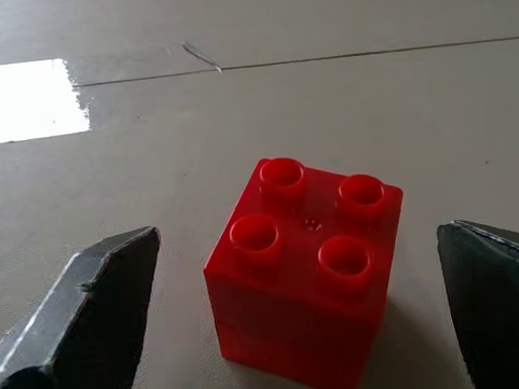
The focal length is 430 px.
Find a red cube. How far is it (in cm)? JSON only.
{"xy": [303, 272], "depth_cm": 8.2}
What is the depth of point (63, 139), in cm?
16.7
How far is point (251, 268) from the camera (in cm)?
8.2
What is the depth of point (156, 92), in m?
0.189
